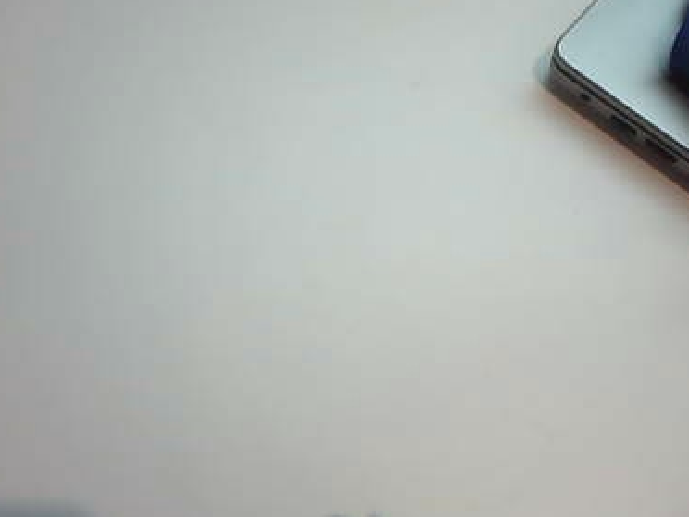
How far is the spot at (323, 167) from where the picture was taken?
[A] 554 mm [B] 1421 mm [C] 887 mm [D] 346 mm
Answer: [D] 346 mm
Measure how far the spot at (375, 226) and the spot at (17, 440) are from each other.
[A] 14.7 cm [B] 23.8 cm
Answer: [A] 14.7 cm
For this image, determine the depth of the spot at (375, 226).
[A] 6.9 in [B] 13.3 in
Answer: [B] 13.3 in
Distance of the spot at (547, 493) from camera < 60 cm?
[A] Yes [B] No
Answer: [A] Yes
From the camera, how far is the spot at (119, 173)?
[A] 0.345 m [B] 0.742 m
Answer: [A] 0.345 m
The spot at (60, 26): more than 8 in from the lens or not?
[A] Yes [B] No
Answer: [A] Yes
